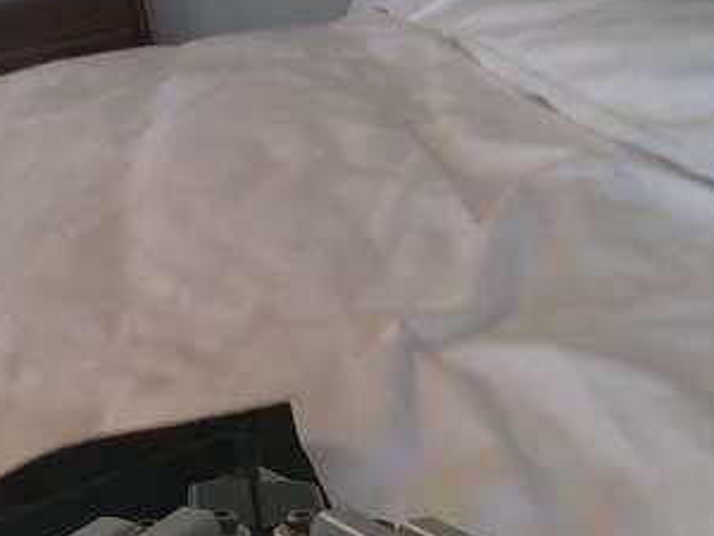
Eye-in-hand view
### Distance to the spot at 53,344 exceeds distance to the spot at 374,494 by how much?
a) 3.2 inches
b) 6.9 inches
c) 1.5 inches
b

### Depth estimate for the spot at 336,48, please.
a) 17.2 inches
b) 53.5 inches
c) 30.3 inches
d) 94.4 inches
b

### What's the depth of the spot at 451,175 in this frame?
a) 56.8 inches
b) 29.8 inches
b

